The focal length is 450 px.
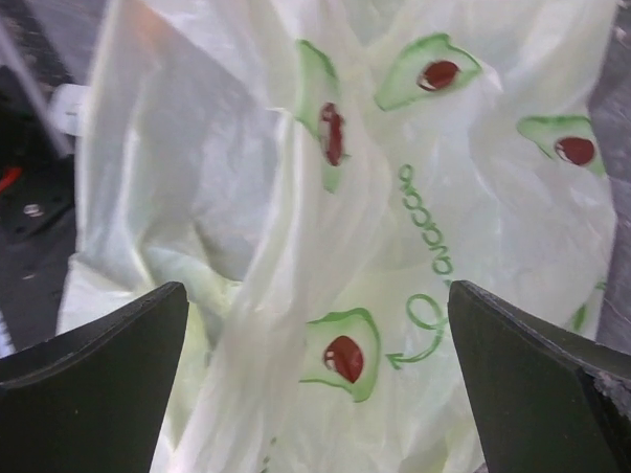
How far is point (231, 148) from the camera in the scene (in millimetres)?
352

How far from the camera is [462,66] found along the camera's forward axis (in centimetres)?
23.1

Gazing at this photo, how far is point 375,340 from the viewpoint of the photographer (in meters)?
0.199

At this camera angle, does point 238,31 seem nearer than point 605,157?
Yes

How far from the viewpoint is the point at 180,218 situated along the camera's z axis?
1.082 feet

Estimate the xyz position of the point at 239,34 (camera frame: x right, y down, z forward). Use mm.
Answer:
(-24, -63, 142)

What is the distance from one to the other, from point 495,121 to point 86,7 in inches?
17.03

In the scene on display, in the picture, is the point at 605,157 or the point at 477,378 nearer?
the point at 477,378

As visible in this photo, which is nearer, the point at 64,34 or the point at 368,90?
the point at 368,90

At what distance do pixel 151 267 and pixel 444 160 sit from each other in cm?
19.4

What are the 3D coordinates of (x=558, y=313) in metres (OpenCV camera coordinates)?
(0.105, 0.033, 0.192)

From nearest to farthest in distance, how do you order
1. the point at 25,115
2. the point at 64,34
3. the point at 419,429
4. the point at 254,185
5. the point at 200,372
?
the point at 419,429, the point at 200,372, the point at 254,185, the point at 25,115, the point at 64,34

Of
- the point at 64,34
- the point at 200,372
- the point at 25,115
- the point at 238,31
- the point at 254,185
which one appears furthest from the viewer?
the point at 64,34

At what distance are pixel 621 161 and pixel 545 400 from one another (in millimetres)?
247

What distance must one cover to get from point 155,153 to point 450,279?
0.215m

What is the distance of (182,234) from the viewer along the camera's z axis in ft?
1.066

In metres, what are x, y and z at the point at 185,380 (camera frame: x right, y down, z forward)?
(-0.073, 0.081, 0.255)

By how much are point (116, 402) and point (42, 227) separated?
1.078 ft

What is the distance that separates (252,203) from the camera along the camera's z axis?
33.1 centimetres

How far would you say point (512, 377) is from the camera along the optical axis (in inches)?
3.94

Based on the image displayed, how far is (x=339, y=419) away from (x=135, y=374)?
0.109 meters

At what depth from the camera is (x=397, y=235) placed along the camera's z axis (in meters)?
0.214

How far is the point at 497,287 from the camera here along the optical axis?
7.22 inches
